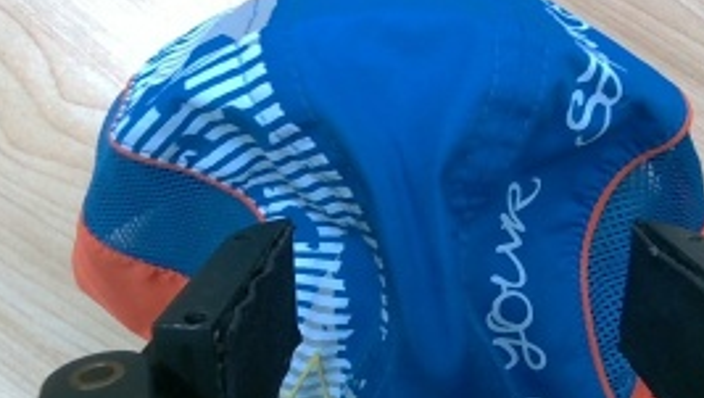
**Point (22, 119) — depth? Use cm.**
Approximately 22.5 cm.

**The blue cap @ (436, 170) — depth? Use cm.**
Approximately 10.2 cm.

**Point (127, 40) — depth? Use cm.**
Approximately 22.7 cm.

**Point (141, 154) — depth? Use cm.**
Approximately 13.3 cm.

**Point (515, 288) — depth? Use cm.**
Approximately 12.6 cm.

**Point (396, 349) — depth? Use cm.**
Approximately 11.2 cm.

